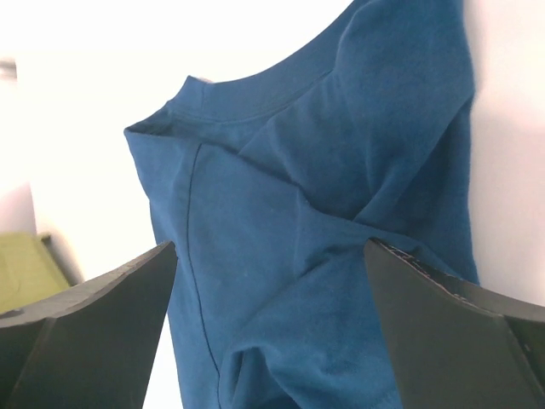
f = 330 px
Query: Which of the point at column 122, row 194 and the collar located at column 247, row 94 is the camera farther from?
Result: I think the point at column 122, row 194.
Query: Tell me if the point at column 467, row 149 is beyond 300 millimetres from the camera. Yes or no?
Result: no
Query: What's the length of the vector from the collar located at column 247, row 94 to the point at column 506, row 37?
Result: Estimated: 133 millimetres.
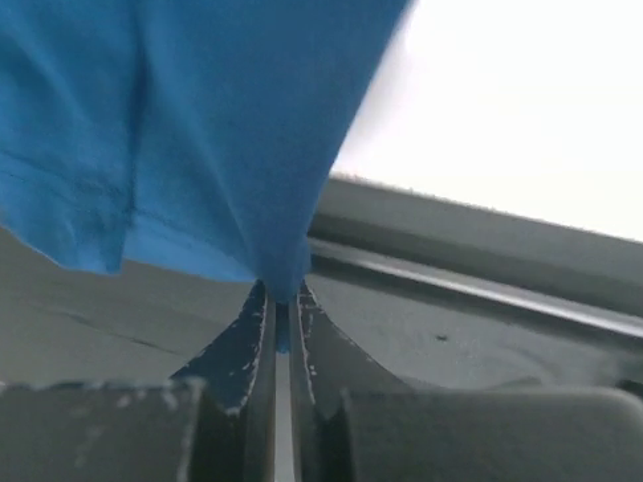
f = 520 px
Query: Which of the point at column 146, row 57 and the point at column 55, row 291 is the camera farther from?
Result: I think the point at column 55, row 291.
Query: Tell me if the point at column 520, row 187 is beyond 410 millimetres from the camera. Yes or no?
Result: no
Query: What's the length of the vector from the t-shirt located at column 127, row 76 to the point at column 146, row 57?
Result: Estimated: 10 millimetres.
